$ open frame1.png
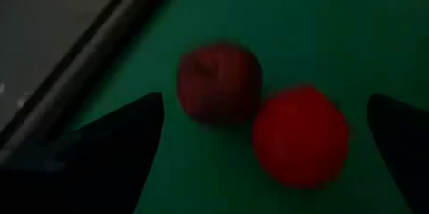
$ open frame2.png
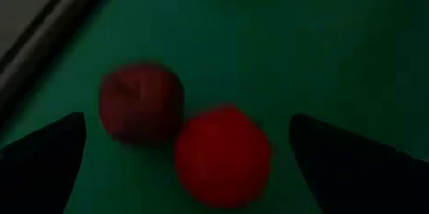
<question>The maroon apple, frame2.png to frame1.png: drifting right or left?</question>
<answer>right</answer>
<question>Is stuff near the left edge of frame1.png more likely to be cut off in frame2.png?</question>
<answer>yes</answer>
